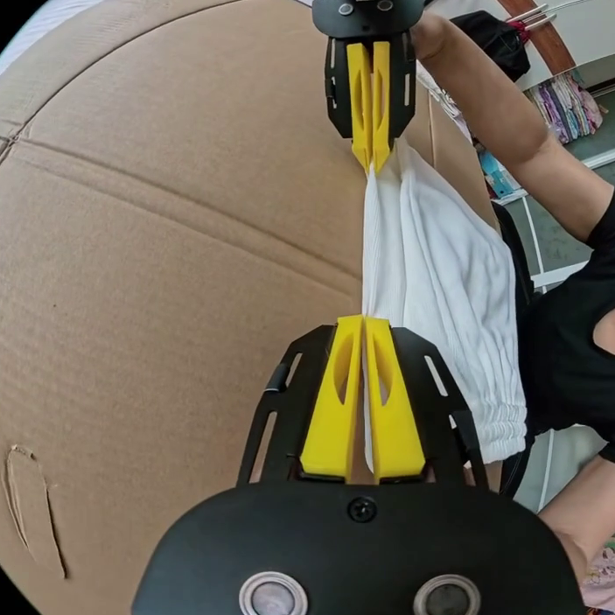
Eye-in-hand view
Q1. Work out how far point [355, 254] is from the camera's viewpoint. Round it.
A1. around 25 centimeters

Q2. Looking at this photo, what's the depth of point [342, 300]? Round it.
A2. around 23 centimeters

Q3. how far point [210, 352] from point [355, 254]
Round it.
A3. around 16 centimeters

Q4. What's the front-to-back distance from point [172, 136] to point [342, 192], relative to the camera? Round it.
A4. around 8 centimeters

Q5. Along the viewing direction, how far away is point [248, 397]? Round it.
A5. around 17 centimeters

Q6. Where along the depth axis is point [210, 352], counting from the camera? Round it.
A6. around 17 centimeters

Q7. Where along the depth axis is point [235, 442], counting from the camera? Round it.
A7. around 16 centimeters

